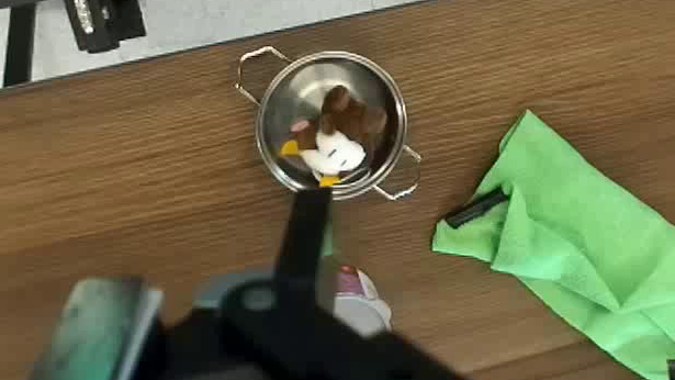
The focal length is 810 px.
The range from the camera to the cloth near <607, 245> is 0.594m.
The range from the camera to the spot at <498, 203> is 0.588m.
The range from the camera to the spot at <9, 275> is 0.581m.
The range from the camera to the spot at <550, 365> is 0.642m.
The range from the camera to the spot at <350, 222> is 0.594m.
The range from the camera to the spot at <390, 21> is 0.557m.
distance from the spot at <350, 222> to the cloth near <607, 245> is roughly 0.194m
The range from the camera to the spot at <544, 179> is 0.583m.
